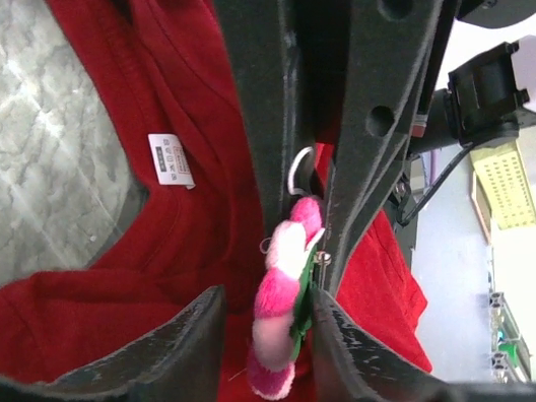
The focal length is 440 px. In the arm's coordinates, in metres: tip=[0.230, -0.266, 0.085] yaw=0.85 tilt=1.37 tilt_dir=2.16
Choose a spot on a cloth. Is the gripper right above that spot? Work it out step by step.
Cloth: pixel (58, 319)
Where the gripper would land: (135, 320)
Error right in the image: about -0.042 m
Error up in the image: about -0.009 m
Image right, in the arm's axes = (cos(yaw), sin(yaw)) = (cos(0.85), sin(0.85)) = (0.660, 0.751)
Image up, in the arm's axes = (-sin(yaw), cos(yaw)) = (-0.751, 0.660)
Move = error right * image right + error up * image up = -0.042 * (0.660, 0.751) + (-0.009) * (-0.751, 0.660) = (-0.021, -0.037) m
New position = tip + move = (0.230, -0.266) + (-0.021, -0.037) = (0.209, -0.303) m
Length of the move = sqrt((-0.021)^2 + (-0.037)^2) = 0.043 m
Lined up (within 0.02 m)? 0.043 >= 0.02, so no
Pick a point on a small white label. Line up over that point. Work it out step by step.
Small white label: pixel (169, 156)
Where the gripper would land: (135, 320)
Error right in the image: about -0.003 m
Error up in the image: about 0.077 m
Image right, in the arm's axes = (cos(yaw), sin(yaw)) = (cos(0.85), sin(0.85)) = (0.660, 0.751)
Image up, in the arm's axes = (-sin(yaw), cos(yaw)) = (-0.751, 0.660)
Move = error right * image right + error up * image up = -0.003 * (0.660, 0.751) + 0.077 * (-0.751, 0.660) = (-0.060, 0.049) m
New position = tip + move = (0.230, -0.266) + (-0.060, 0.049) = (0.170, -0.217) m
Length of the move = sqrt((-0.060)^2 + 0.049^2) = 0.077 m
Lined up before moving (within 0.02 m)? 0.077 >= 0.02, so no
